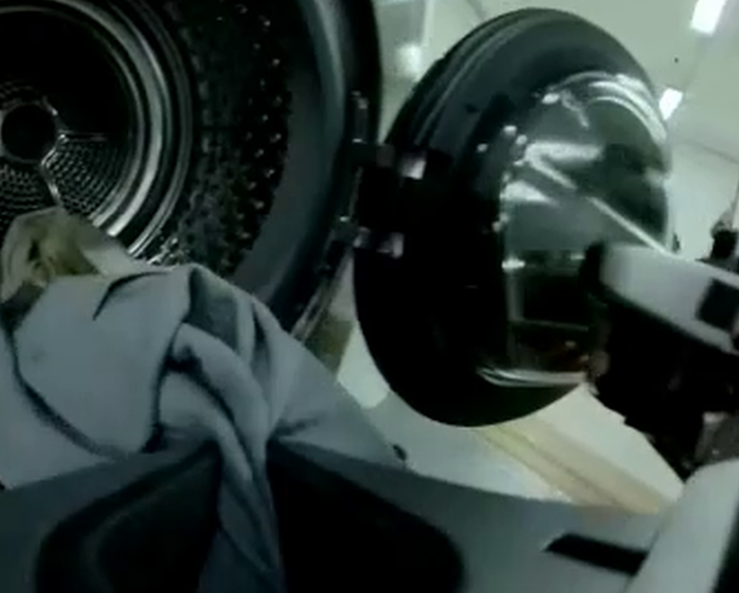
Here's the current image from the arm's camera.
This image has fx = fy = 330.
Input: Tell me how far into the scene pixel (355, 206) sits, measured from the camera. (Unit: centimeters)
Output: 28.6 centimeters, roughly.
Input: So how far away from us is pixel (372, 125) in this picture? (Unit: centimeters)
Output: 27.1 centimeters from the camera.
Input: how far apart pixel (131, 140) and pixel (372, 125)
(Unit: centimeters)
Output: They're about 46.9 centimeters apart.
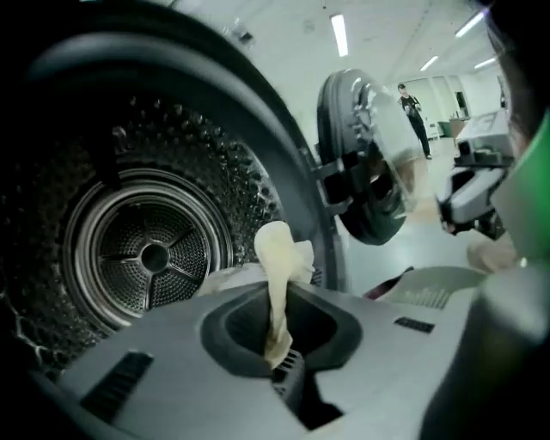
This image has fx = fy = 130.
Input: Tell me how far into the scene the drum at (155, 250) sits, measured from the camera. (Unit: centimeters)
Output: 33.1 centimeters, roughly.
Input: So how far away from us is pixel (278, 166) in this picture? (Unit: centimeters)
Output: 18.2 centimeters from the camera.
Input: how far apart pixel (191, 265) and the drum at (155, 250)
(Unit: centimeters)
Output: They're about 13.6 centimeters apart.
